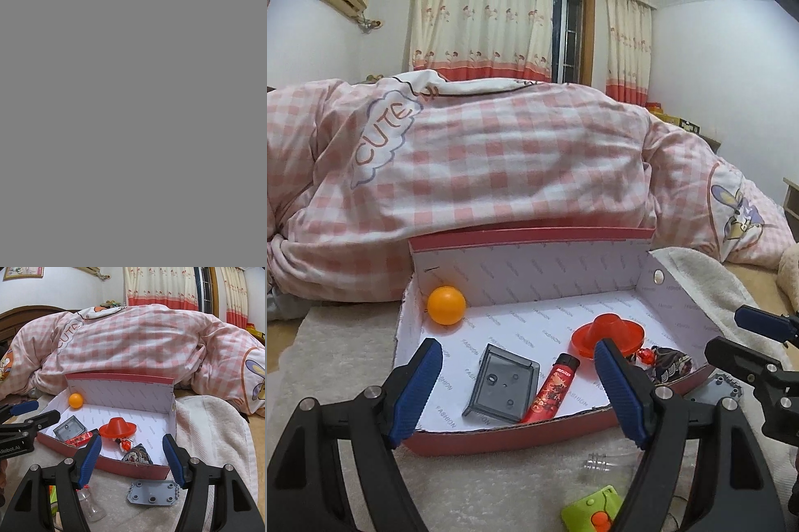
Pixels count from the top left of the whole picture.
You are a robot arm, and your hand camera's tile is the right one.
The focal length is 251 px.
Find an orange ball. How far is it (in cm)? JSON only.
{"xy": [446, 305], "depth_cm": 23.3}
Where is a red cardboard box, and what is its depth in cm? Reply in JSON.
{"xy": [512, 440], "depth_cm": 13.5}
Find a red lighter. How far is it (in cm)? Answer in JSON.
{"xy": [555, 389], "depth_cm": 17.9}
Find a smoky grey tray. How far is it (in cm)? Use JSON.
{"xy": [502, 382], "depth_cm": 18.7}
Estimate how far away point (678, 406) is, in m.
0.06
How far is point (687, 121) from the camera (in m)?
1.48
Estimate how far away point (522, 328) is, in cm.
25.2
